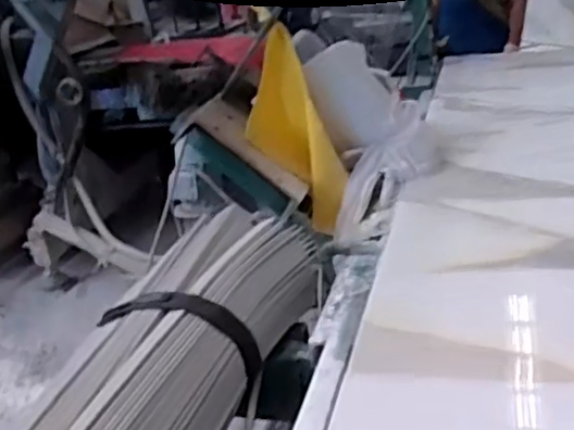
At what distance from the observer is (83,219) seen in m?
2.442

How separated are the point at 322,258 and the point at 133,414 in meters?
0.502

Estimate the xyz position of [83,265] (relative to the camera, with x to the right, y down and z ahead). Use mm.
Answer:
(-722, 179, 2556)

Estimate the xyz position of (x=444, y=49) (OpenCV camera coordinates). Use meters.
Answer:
(0.586, -0.618, 2.620)

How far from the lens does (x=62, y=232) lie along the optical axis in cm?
240.8

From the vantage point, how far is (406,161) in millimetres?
1472

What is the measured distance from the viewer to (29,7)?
2.267m

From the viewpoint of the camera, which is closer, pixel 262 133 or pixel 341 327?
pixel 341 327

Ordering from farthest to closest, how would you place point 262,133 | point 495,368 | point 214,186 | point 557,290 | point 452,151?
1. point 214,186
2. point 452,151
3. point 262,133
4. point 557,290
5. point 495,368

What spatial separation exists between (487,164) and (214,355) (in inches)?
34.24

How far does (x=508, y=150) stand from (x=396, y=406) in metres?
0.992

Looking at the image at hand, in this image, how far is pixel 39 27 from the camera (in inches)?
90.91

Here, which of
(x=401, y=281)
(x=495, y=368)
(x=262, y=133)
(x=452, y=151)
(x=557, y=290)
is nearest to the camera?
(x=495, y=368)

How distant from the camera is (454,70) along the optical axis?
2266 mm

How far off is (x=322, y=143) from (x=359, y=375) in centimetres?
65.4

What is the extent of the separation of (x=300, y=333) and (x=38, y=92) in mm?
1573

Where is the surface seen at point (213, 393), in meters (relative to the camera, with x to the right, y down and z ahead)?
(-0.108, 0.264, 1.052)

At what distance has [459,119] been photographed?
179.8cm

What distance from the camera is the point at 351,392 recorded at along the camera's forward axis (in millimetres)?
874

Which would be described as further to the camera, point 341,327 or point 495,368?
point 341,327

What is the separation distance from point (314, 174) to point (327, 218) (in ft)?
0.322

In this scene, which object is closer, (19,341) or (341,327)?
(341,327)

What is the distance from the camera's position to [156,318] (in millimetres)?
1116
